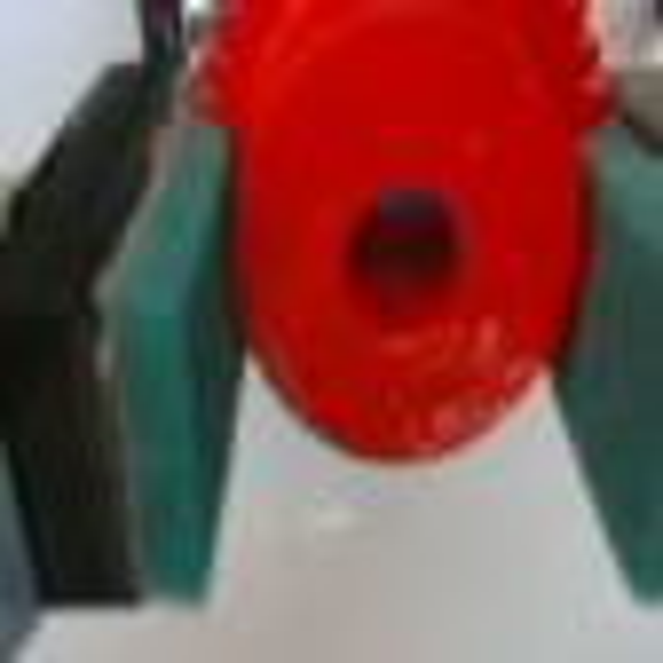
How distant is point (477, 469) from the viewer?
0.268m

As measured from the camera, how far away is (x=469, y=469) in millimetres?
268

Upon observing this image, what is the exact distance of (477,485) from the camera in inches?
10.62

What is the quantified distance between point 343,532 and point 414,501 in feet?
0.125

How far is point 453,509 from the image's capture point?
0.894 feet

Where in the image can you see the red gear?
(390, 217)

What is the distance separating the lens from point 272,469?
269 mm

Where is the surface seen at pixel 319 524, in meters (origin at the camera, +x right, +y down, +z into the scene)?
(-0.007, 0.092, 0.276)

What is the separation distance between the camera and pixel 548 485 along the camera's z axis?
27.4cm

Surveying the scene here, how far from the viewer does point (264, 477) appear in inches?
10.61

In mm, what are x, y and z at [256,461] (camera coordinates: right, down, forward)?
(-36, 59, 267)

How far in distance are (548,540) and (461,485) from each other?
0.062 meters

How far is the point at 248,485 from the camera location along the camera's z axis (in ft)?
0.887
